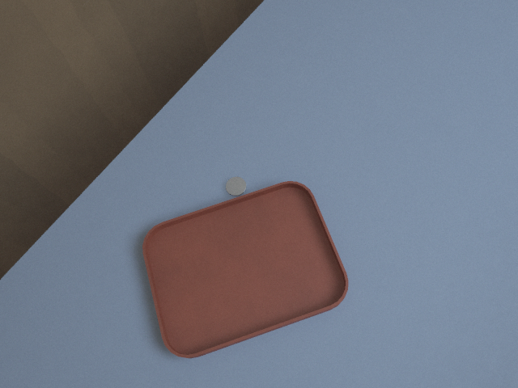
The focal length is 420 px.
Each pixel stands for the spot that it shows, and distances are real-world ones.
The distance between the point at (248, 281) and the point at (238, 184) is 11.0 cm.
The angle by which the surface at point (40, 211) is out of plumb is 0 degrees.
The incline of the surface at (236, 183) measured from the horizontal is 0 degrees.
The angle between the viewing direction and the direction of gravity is 23 degrees.
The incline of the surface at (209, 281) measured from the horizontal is 0 degrees.
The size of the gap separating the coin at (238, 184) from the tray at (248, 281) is 0.7 cm.
